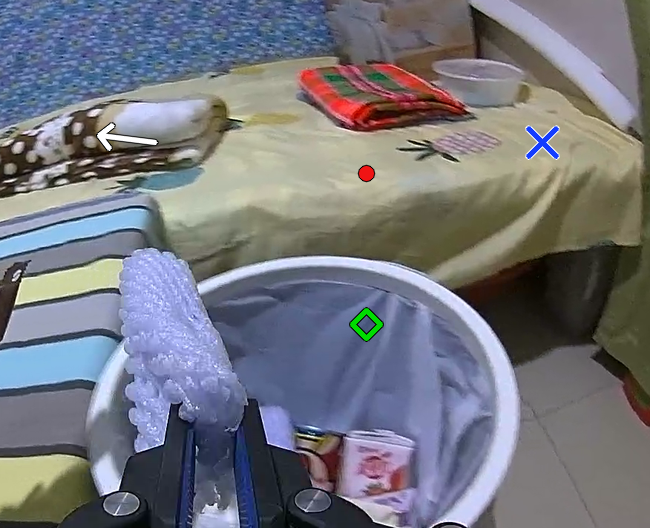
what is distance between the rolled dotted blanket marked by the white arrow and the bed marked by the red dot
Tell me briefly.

Roughly 18.7 in in a straight line.

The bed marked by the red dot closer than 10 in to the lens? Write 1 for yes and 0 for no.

0

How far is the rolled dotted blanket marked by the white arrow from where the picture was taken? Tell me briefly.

Roughly 28.8 in.

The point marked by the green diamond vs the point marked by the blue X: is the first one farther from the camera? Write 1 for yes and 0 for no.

0

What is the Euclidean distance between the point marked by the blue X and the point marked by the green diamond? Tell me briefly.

Straight line: 24.3 in.

